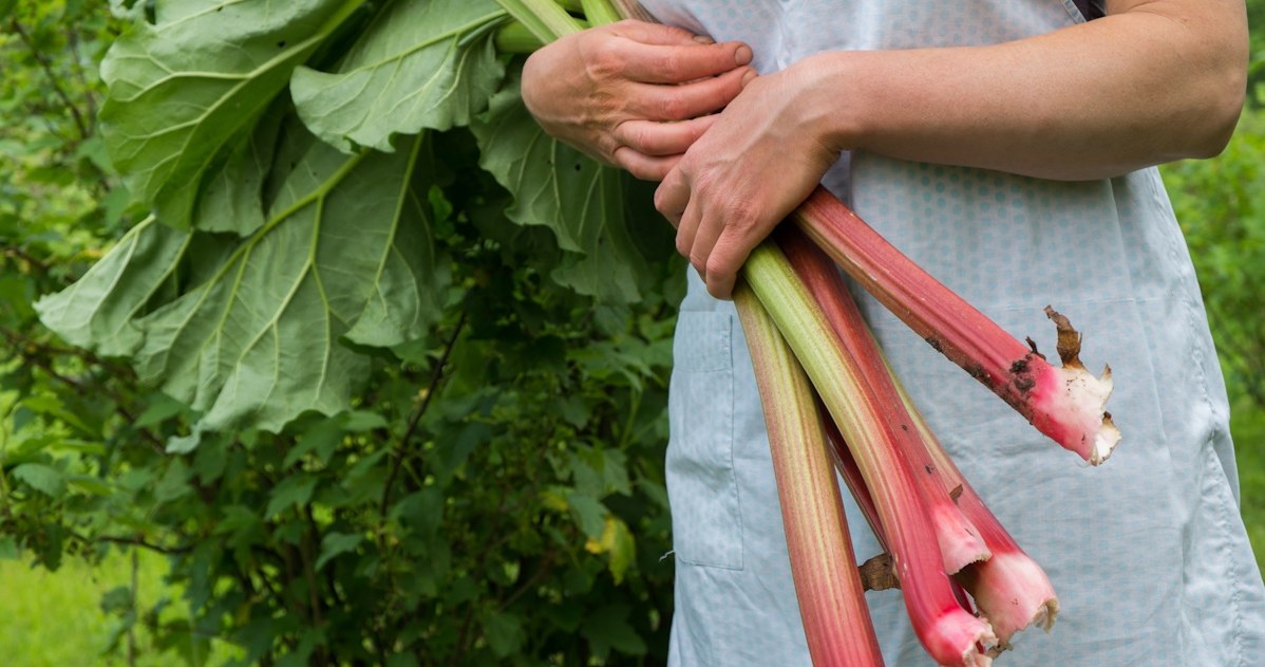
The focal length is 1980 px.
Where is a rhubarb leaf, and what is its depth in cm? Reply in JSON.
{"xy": [275, 291], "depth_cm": 155.4}
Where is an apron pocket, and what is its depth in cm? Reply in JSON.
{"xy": [702, 443], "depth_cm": 127.9}
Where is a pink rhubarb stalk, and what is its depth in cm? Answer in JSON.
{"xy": [928, 460], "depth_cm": 104.8}
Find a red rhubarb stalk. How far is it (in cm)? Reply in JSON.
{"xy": [882, 396], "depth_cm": 107.5}
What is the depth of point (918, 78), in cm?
108.5
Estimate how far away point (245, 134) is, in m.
1.561
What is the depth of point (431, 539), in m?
1.833
